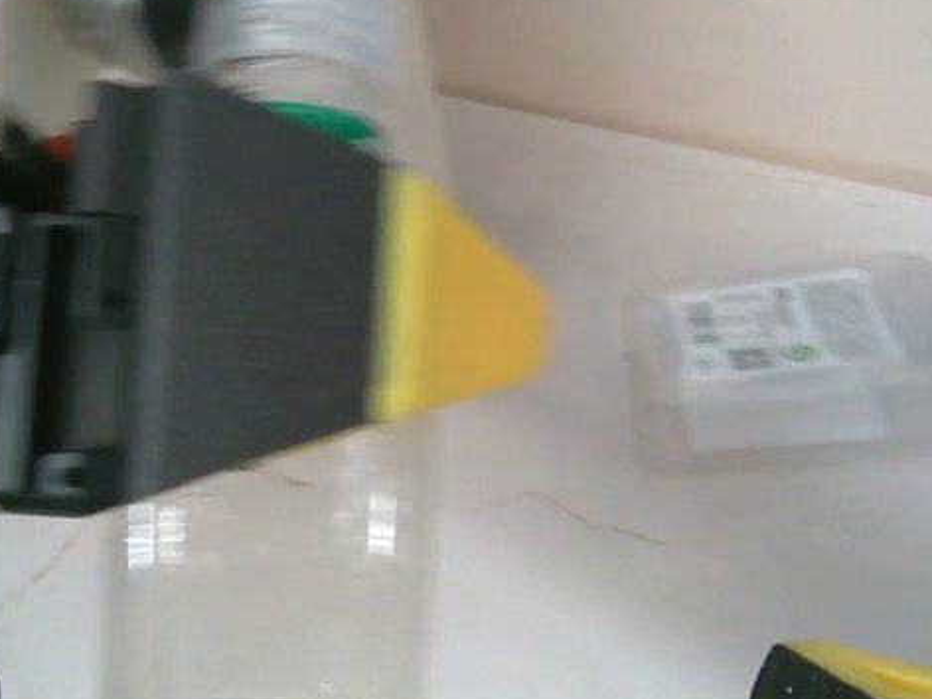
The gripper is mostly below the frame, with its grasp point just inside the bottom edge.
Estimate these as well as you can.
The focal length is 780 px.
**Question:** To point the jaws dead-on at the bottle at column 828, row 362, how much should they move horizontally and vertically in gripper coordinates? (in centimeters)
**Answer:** 19.9 centimetres to the right / 6.5 centimetres down

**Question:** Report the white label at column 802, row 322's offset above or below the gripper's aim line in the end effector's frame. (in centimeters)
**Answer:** 5.6 centimetres down

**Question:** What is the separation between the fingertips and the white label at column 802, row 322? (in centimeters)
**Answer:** 33.4 centimetres

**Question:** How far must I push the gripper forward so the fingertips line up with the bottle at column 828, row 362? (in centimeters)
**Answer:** 23.9 centimetres

